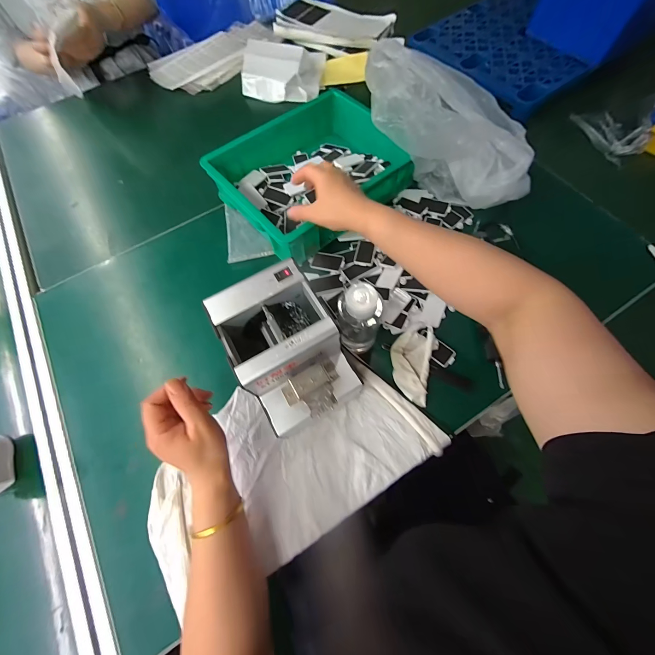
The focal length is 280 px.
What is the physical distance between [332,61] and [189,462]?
3.186 ft

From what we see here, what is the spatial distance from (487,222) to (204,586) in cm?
67.2

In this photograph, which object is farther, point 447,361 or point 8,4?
point 8,4

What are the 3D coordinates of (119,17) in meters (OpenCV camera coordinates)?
(-0.528, -0.786, 0.707)

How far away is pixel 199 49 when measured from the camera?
0.77 m

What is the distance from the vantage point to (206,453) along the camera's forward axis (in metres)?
0.30

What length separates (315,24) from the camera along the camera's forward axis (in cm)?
72.9

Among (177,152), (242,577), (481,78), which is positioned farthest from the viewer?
(481,78)

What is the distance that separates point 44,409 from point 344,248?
21.97 inches

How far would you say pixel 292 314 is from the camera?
0.41 meters

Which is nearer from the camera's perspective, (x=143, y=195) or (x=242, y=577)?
(x=242, y=577)

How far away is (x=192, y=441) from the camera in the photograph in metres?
0.29

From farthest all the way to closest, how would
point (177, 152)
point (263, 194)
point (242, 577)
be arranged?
point (177, 152) → point (263, 194) → point (242, 577)

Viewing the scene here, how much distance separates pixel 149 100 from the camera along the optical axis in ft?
2.79

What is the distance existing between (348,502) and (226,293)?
319 millimetres

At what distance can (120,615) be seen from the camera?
34.2cm

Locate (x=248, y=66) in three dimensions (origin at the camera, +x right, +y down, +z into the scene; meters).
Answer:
(-0.190, -0.631, 0.674)

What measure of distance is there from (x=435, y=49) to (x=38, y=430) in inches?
93.48

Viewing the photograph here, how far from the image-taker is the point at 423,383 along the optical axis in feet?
1.39

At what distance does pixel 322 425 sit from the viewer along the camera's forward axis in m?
0.41

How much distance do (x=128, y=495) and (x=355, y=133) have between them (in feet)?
2.57

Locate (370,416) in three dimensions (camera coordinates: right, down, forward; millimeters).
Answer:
(64, 133, 416)

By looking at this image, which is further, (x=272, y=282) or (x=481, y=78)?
(x=481, y=78)
